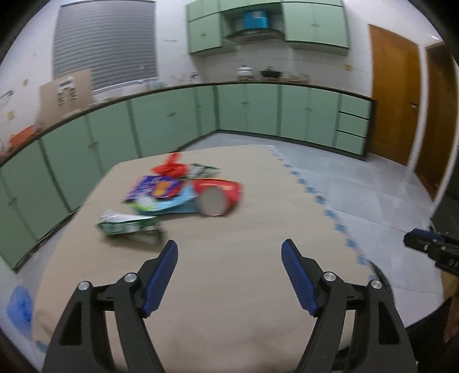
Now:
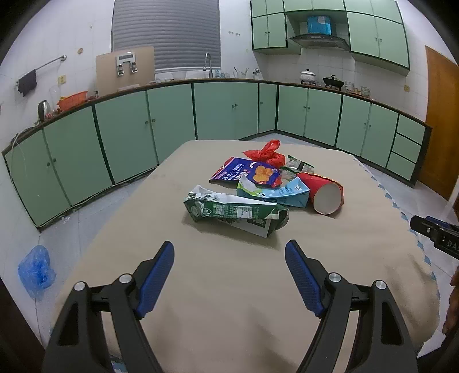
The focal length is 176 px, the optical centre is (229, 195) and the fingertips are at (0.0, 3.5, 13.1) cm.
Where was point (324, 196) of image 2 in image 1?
[209, 200]
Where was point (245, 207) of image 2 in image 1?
[134, 222]
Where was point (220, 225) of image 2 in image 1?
[126, 239]
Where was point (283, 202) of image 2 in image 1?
[175, 210]
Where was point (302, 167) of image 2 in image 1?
[202, 172]
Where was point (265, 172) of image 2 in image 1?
[164, 186]
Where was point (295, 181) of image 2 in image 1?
[188, 189]
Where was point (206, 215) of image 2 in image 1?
[109, 233]
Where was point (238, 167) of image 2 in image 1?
[145, 185]
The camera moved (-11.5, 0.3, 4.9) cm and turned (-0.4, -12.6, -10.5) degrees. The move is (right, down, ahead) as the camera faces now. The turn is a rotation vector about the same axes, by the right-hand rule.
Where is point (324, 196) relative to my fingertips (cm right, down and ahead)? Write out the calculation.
In image 1: (209, 200)
Lens distortion: too large to triangulate
Depth: about 23.8 cm
Right of the camera: about 14.2 cm
Down from the camera: about 0.2 cm
From the fingertips = (right, down, depth) - fingertips = (14.2, 0.2, 23.8) - (0.0, 3.5, 13.1) = (14.2, -3.3, 10.7) cm
Is that point where the fingertips would close? no
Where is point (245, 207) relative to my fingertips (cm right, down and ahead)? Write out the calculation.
In image 1: (134, 222)
Lens distortion: too large to triangulate
Depth: about 21.1 cm
Right of the camera = (x - centre x) * depth / focal length = (245 - 229) * 21.1 / 176 = 1.9 cm
Down from the camera = (y - centre y) * depth / focal length = (207 - 195) * 21.1 / 176 = 1.4 cm
From the fingertips = (right, down, depth) - fingertips = (1.9, 1.4, 21.1) - (0.0, 3.5, 13.1) = (1.9, -2.1, 8.0) cm
Is that point where the fingertips would close? no
